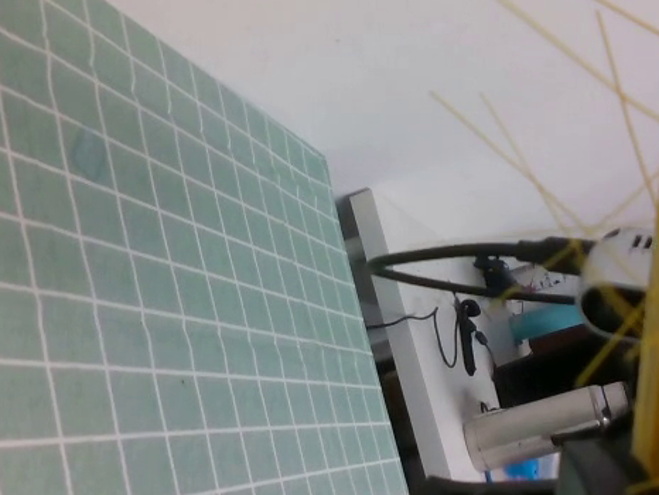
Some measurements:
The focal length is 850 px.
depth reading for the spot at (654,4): 0.833m
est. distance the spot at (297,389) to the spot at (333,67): 0.301m
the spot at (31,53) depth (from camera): 0.532m
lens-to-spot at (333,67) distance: 0.802m
